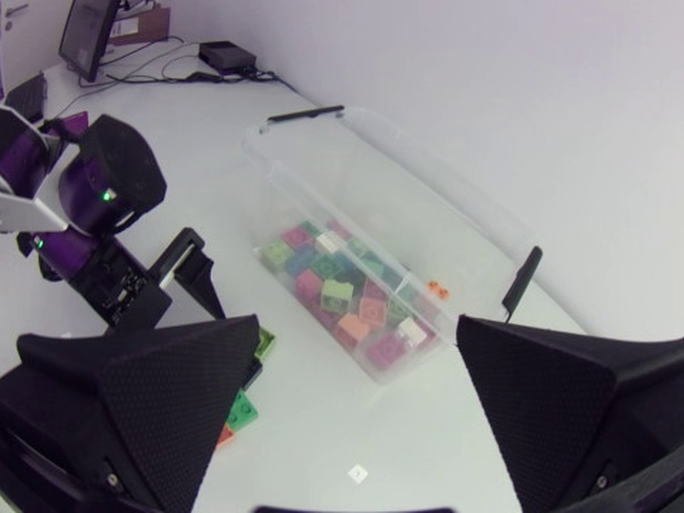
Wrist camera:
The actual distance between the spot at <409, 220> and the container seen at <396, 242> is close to 3.8 centimetres.
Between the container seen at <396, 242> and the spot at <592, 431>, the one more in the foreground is the spot at <592, 431>.
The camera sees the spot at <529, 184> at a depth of 48.6 centimetres.
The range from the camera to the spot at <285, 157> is 34.9 centimetres.
